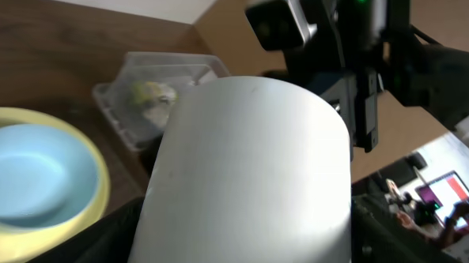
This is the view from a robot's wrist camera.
Query: For a narrow frame that holds only half the photo, left or right, which half should go in so the part of the yellow plate at column 16, row 246 is excluded?
Result: right
Query: If the yellow plate at column 16, row 246 were slid sideways to the nearer side edge of the photo, which edge would it reach, left or right?
Result: left
Query: Suppose the image were accidentally flipped top-to-bottom. On which side of centre would the light-blue bowl at column 42, row 164 then be, left or right?
Result: left
